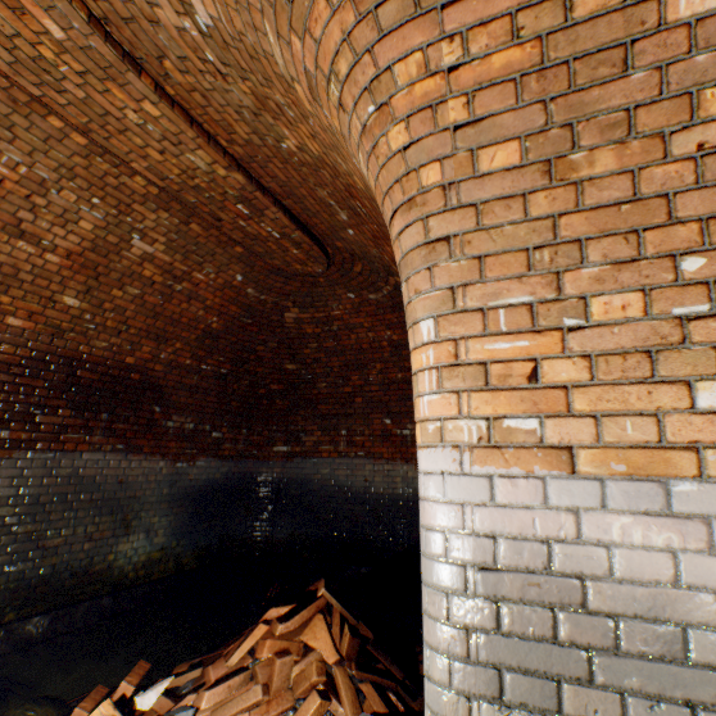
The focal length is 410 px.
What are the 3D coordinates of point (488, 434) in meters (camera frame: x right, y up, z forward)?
(0.43, -0.25, 1.32)

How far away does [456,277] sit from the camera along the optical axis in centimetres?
145

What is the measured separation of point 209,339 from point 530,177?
18.2ft

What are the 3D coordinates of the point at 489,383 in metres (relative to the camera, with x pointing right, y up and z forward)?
(0.44, -0.09, 1.35)

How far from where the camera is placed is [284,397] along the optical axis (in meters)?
7.51

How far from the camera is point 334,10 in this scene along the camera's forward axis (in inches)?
62.4

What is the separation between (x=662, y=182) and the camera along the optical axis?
1.20 m

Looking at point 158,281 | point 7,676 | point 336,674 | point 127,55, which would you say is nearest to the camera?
point 336,674

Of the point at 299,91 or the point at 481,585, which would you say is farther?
the point at 299,91

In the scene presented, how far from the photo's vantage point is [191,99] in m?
3.07

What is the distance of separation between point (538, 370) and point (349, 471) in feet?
19.4

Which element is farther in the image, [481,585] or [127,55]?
[127,55]

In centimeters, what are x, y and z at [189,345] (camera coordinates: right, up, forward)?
(-238, 16, 596)

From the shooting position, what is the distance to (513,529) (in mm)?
1230

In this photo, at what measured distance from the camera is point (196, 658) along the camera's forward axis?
9.58 feet

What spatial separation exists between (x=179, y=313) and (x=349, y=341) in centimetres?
252

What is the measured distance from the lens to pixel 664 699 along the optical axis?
1.00 metres

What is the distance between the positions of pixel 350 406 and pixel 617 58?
610cm

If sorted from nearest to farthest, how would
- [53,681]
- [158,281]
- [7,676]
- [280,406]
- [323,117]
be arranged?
[323,117] → [7,676] → [53,681] → [158,281] → [280,406]

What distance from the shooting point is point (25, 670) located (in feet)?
12.7

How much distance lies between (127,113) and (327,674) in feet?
13.3

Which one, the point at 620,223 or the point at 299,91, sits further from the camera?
the point at 299,91

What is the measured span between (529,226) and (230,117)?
2.69m
